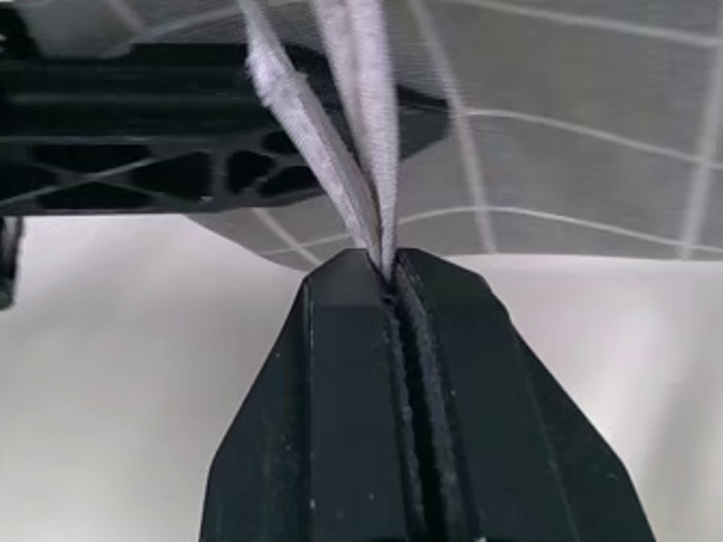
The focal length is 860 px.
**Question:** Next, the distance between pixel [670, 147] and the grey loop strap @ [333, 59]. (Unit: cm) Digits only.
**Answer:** 5.9

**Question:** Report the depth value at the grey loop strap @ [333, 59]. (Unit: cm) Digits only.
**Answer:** 9.6

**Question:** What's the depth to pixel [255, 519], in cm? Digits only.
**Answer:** 6.2

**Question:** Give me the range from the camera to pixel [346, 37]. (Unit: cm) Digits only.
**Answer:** 9.4

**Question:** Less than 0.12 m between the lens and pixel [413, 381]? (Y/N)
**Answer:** Y

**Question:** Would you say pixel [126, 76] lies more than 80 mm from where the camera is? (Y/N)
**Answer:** Y

